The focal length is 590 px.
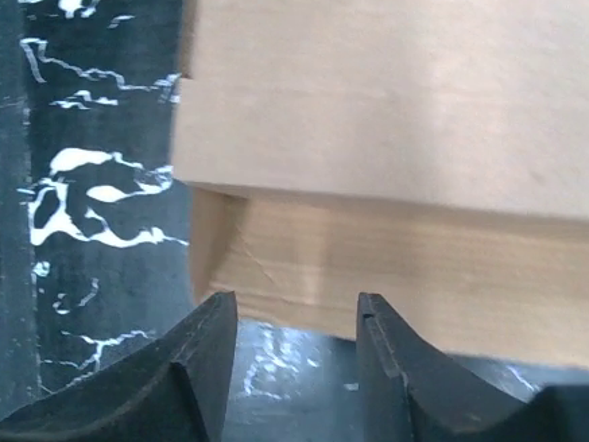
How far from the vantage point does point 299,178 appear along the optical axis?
17.1 centimetres

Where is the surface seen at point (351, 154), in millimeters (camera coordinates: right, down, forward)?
(16, -19, 167)

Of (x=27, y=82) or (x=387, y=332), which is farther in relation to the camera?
(x=27, y=82)

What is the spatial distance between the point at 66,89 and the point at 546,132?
0.608 ft

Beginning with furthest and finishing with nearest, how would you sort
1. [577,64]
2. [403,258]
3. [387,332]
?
[403,258] → [577,64] → [387,332]

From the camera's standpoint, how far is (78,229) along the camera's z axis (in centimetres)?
24.3

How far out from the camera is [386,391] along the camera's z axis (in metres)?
0.08

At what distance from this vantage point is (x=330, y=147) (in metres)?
0.17

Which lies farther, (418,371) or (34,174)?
(34,174)

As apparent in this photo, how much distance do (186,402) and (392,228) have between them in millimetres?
132

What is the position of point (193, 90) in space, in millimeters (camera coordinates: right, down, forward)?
(-30, -39, 176)

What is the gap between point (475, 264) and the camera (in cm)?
20.3

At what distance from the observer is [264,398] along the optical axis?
22.8cm

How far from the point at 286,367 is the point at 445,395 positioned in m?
0.15

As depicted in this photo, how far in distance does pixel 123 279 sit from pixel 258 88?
0.356ft

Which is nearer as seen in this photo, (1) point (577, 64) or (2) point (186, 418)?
(2) point (186, 418)

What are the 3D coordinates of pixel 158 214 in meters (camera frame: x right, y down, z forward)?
(-0.054, -0.002, 0.235)

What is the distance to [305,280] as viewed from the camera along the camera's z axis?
0.692 ft

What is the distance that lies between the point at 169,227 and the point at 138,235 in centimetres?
1.4

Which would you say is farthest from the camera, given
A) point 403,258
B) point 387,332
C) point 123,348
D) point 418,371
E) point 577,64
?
point 123,348

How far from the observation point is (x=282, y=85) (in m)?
0.17

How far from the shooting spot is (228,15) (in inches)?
6.84

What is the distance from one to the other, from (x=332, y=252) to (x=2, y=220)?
146mm
